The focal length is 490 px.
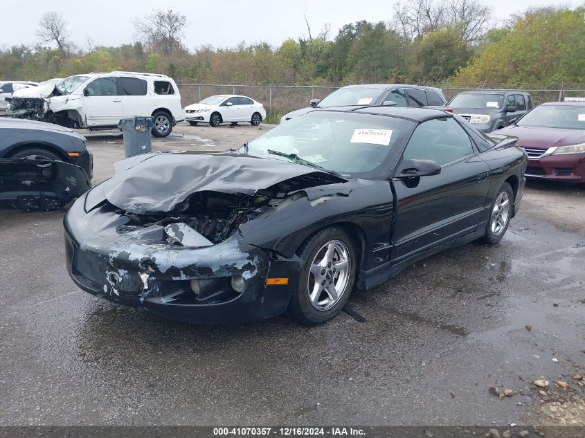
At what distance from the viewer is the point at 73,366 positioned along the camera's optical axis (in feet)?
9.50

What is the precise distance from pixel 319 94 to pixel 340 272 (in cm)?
2284

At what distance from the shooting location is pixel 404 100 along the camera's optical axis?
11.2 metres

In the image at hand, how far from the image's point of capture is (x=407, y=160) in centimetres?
400

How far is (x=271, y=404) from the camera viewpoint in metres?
2.61

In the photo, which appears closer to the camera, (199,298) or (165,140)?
(199,298)

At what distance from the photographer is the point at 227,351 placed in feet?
10.2

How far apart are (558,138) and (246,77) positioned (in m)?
28.0

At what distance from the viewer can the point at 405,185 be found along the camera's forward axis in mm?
3938

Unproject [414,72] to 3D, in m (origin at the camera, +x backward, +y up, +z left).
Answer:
(-34.88, 10.51, -8.72)

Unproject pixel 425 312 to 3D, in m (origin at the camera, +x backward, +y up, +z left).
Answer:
(-3.80, -0.73, -1.04)

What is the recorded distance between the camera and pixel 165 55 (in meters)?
46.5

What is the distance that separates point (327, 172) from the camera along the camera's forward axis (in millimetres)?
3674

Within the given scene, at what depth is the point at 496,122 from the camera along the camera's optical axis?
12727mm

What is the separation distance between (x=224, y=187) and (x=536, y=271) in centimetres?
330

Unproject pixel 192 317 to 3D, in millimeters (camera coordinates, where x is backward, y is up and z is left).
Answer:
(-2936, -597, 601)

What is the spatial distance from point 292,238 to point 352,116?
195 cm

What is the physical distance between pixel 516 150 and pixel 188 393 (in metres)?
4.72

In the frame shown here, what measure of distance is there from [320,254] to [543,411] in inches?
62.8

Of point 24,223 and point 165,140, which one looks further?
point 165,140

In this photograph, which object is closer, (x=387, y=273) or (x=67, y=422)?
(x=67, y=422)

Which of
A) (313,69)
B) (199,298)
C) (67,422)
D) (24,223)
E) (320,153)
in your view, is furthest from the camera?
(313,69)

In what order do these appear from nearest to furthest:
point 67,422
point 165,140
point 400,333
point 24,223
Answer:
point 67,422, point 400,333, point 24,223, point 165,140
